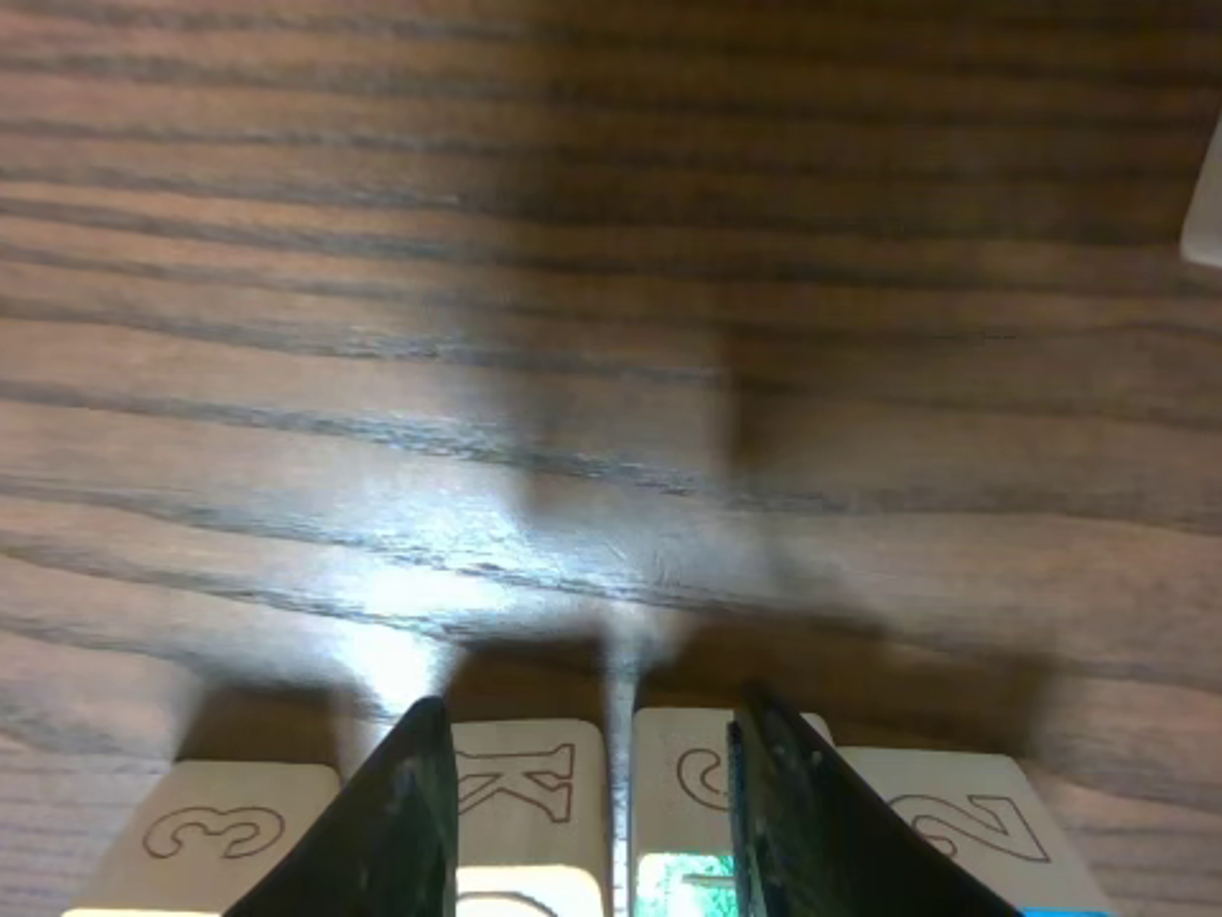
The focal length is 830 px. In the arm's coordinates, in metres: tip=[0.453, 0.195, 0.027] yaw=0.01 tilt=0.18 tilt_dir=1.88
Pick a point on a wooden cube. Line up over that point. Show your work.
Wooden cube: at (535, 813)
Going straight down, the gripper lands at: (581, 628)
Offset right in the image ~ -0.005 m
Offset up in the image ~ -0.018 m
Image right, in the arm's axes = (cos(yaw), sin(yaw)) = (cos(0.01), sin(0.01)) = (1.000, 0.010)
Image up, in the arm's axes = (-sin(yaw), cos(yaw)) = (-0.010, 1.000)
Move = offset right * image right + offset up * image up = -0.005 * (1.000, 0.010) + (-0.018) * (-0.010, 1.000) = (-0.005, -0.018) m
Target = tip + move = (0.453, 0.195) + (-0.005, -0.018) = (0.448, 0.177) m
Distance to move = sqrt((-0.005)**2 + (-0.018)**2) = 0.019 m
Already lined up (within 0.02 m)? 0.019 < 0.02, so yes
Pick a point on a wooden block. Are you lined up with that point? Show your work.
Wooden block: at (225, 816)
Going straight down, the gripper lands at: (581, 628)
Offset right in the image ~ -0.053 m
Offset up in the image ~ -0.028 m
Image right, in the arm's axes = (cos(yaw), sin(yaw)) = (cos(0.01), sin(0.01)) = (1.000, 0.010)
Image up, in the arm's axes = (-sin(yaw), cos(yaw)) = (-0.010, 1.000)
Move = offset right * image right + offset up * image up = -0.053 * (1.000, 0.010) + (-0.028) * (-0.010, 1.000) = (-0.053, -0.029) m
Target = tip + move = (0.453, 0.195) + (-0.053, -0.029) = (0.400, 0.166) m
Distance to move = sqrt((-0.053)**2 + (-0.029)**2) = 0.060 m
Lined up (within 0.02 m)? 0.060 >= 0.02, so no
